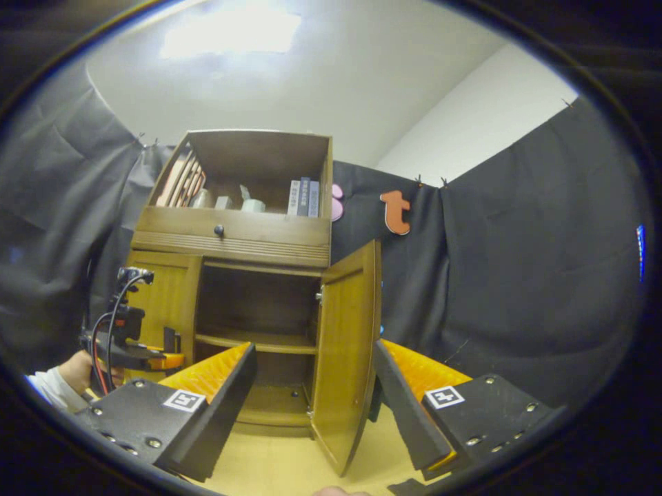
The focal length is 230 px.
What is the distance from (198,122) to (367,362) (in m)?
2.908

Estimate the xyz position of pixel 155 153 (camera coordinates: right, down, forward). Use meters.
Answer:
(-0.968, -0.619, 0.835)

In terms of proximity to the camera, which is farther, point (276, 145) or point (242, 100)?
point (242, 100)

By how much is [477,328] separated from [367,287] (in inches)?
34.11

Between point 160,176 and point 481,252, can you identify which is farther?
point 481,252

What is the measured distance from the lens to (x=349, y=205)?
3.769 ft

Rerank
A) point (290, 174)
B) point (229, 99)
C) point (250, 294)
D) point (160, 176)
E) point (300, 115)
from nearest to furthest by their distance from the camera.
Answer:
point (160, 176) → point (250, 294) → point (290, 174) → point (229, 99) → point (300, 115)

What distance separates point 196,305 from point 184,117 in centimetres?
263.9

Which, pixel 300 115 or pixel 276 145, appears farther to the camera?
pixel 300 115

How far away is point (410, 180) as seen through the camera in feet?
4.428

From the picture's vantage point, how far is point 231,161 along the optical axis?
0.871 meters

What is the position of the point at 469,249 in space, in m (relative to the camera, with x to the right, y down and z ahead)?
(0.731, 0.001, 1.001)

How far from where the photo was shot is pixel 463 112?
1359mm

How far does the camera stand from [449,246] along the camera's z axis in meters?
1.136

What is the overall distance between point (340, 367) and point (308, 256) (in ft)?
1.030

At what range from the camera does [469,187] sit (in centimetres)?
112.2

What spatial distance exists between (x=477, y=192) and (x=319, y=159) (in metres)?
0.934

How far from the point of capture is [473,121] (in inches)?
48.84

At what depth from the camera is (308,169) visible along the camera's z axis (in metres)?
0.951

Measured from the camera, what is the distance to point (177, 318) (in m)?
0.425

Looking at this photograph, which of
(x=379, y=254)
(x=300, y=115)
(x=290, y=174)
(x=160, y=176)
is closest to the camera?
(x=379, y=254)

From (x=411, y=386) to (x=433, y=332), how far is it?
1.082 metres

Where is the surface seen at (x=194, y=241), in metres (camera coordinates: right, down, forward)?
(-0.352, -0.021, 0.491)
